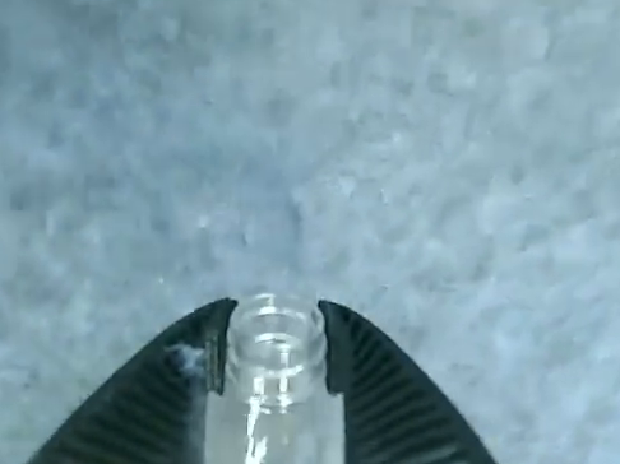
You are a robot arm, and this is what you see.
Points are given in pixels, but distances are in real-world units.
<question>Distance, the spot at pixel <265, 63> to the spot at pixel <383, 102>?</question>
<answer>2.7 cm</answer>
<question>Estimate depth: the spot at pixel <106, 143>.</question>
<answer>12.9 cm</answer>
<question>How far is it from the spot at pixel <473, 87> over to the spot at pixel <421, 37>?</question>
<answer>1.6 cm</answer>
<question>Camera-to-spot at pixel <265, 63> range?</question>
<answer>12.5 cm</answer>
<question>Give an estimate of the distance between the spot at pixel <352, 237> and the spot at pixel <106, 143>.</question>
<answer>6.1 cm</answer>
